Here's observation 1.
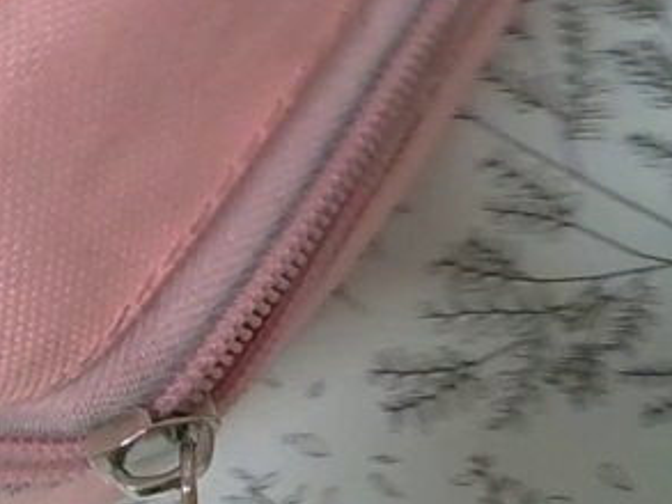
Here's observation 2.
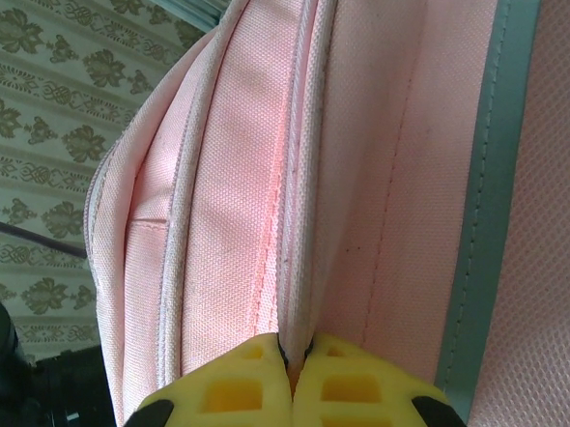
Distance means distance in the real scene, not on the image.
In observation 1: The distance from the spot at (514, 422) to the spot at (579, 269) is 1 inch.
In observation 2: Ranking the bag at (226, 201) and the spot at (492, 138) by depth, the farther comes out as the bag at (226, 201).
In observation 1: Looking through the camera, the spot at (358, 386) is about 6 inches away.
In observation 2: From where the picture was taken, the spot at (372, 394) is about 3 inches away.
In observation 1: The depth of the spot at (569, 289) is 6 inches.
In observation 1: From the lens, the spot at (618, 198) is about 7 inches away.
